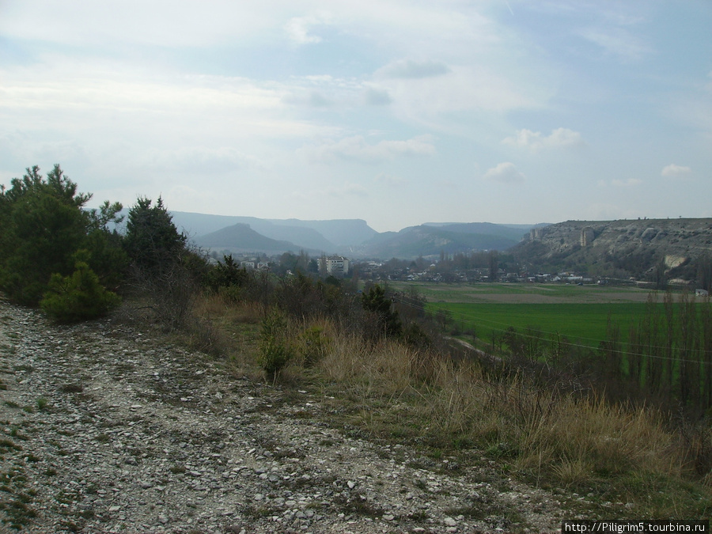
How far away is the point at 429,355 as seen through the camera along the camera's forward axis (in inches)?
299

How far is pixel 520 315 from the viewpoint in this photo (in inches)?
1903

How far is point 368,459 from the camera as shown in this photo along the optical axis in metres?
4.09

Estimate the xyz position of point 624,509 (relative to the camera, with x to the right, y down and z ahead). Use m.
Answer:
(2.00, 1.80, 3.29)

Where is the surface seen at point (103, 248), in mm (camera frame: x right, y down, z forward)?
(-6511, -489, 11383)

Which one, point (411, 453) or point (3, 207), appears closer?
point (411, 453)

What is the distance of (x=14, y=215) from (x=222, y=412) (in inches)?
357

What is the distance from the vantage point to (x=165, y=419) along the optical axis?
4.79 meters

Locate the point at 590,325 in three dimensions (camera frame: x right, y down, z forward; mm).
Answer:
(22310, 5568, 42031)

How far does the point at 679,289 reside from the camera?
40.5 meters

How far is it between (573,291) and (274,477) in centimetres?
7018

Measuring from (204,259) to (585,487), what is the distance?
15.0 meters

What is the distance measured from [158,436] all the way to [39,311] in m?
8.14

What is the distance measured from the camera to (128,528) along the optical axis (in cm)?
285

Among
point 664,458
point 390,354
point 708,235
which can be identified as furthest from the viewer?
point 708,235

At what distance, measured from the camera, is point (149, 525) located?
9.52ft

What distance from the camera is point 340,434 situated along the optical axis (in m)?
4.69

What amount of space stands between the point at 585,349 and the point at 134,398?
3334cm

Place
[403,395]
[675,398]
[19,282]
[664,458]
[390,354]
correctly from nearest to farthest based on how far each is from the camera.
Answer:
[664,458], [403,395], [390,354], [19,282], [675,398]

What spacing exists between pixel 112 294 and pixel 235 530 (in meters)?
8.26

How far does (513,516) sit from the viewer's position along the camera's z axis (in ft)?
10.5

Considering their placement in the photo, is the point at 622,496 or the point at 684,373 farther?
the point at 684,373
